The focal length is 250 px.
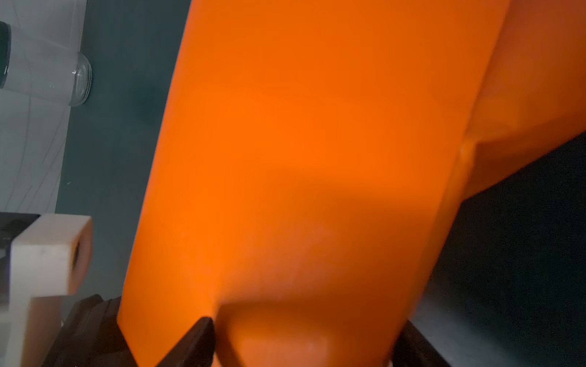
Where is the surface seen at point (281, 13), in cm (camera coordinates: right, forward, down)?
(-0.4, 8.3, -5.3)

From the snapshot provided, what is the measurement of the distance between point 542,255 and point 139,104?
382 mm

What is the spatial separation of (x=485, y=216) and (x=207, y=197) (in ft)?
0.40

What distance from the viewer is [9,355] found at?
10.4cm

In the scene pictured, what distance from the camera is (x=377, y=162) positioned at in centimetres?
6.1

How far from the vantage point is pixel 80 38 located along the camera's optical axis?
18.65 inches

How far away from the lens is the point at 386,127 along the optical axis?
60 mm

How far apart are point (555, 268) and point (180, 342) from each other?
142 mm

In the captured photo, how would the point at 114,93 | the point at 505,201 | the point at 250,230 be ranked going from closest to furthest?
the point at 250,230
the point at 505,201
the point at 114,93

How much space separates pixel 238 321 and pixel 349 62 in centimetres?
8.4

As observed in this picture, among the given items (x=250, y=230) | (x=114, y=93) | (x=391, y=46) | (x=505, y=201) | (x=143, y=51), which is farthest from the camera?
(x=114, y=93)

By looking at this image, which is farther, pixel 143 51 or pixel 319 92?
pixel 143 51

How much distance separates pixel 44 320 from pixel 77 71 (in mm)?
418

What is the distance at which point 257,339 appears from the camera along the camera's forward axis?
81 millimetres

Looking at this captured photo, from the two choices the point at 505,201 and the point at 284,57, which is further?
the point at 505,201

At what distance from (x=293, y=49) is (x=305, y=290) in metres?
0.07

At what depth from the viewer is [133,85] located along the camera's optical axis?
0.33 meters

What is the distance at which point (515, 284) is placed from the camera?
0.10 m

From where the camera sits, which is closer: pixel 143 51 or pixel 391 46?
pixel 391 46

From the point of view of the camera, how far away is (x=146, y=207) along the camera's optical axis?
12.6cm

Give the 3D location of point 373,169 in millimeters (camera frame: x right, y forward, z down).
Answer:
(21, 62, -3)

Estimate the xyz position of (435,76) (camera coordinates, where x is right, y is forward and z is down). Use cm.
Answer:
(3.2, 5.4, -2.2)

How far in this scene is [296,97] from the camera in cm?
7.5
